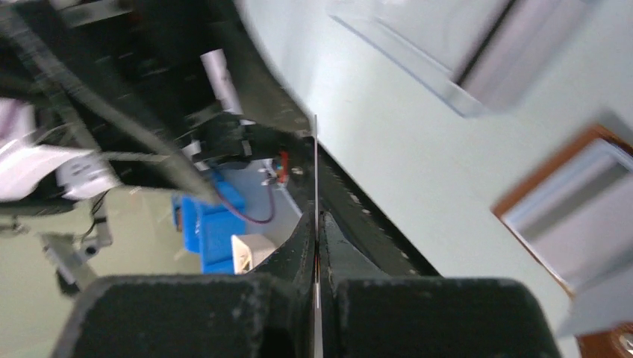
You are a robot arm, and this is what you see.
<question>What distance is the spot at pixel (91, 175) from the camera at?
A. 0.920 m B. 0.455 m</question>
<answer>B</answer>
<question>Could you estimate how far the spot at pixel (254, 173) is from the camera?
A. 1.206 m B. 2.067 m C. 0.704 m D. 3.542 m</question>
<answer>C</answer>
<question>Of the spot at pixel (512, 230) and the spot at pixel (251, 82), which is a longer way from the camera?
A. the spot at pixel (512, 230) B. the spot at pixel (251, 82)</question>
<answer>A</answer>
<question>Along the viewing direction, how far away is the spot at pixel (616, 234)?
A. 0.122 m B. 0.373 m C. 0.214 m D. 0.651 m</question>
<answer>C</answer>
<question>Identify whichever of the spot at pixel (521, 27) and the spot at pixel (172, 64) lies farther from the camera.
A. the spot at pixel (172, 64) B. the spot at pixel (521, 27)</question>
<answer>B</answer>
